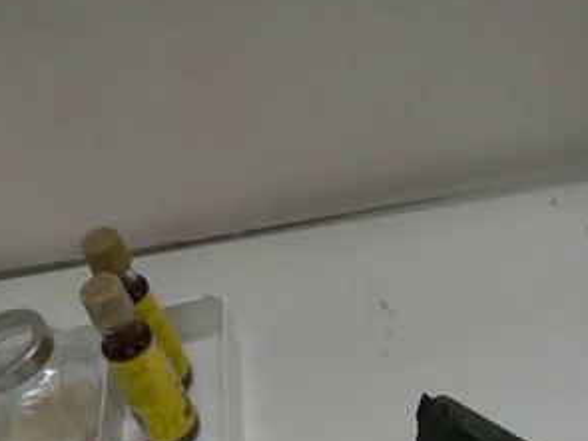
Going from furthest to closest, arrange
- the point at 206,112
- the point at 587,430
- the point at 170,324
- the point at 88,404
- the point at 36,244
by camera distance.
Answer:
the point at 36,244 > the point at 206,112 > the point at 170,324 > the point at 88,404 > the point at 587,430

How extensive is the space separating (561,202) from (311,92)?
0.756 feet

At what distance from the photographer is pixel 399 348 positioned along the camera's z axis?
60.0 cm

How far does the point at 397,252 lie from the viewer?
2.270ft

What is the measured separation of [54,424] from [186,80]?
310mm

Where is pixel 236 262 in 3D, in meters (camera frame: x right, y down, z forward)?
(-0.054, 0.039, 0.728)

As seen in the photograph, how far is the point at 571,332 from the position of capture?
57.9cm

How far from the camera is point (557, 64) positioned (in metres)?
0.68

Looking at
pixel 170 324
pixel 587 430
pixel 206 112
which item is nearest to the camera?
pixel 587 430

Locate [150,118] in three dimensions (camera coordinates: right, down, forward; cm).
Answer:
(-12.9, -8.9, 70.7)

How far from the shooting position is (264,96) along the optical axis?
694 millimetres

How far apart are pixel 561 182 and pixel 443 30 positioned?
0.17 metres

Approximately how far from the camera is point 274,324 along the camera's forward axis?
652mm

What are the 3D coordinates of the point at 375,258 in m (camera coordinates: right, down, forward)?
(0.069, 0.034, 0.690)

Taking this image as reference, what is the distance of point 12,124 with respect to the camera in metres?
0.71

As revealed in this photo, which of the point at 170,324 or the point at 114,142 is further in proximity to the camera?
the point at 114,142

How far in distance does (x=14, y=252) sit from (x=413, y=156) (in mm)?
409

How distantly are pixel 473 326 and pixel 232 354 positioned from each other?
0.18 metres

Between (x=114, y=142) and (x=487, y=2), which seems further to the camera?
(x=114, y=142)

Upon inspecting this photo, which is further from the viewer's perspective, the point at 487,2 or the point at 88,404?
the point at 487,2

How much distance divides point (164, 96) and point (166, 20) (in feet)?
0.22

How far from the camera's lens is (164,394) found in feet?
1.73

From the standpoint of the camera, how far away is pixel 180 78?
68.5 cm
